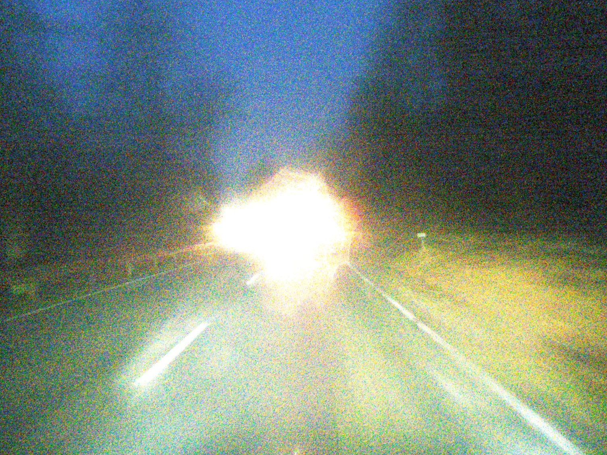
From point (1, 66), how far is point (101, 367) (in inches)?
638

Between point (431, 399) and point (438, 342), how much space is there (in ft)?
10.3

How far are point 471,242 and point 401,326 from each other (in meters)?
15.6

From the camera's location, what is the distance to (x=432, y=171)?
38.9 meters

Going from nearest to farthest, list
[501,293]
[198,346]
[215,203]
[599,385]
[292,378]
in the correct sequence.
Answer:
[599,385]
[292,378]
[198,346]
[501,293]
[215,203]

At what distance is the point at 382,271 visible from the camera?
71.1 ft

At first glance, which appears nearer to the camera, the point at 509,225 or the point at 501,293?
the point at 501,293

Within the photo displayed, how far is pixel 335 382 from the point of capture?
670cm

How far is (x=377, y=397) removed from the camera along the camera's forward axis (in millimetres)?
6335

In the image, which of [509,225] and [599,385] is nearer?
[599,385]

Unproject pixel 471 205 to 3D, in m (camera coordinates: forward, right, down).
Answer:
(29.62, 7.75, -0.98)

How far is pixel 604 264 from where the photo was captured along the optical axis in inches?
514

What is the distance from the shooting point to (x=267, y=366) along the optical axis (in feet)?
25.0

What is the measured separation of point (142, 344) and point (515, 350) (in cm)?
494

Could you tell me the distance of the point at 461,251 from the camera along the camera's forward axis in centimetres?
2198

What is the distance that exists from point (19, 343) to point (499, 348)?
21.2 feet

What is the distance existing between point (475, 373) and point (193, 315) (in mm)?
5895

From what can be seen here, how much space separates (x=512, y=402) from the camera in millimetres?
6230

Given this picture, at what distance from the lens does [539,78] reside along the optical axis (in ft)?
63.3

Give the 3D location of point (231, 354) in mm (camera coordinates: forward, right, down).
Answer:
(8183, -908, 1528)

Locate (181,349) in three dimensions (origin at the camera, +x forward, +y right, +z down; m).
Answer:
(8.51, -1.59, 1.52)

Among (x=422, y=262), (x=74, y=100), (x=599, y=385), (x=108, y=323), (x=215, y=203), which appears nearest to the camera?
(x=599, y=385)

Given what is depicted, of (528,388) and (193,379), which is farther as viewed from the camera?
(193,379)
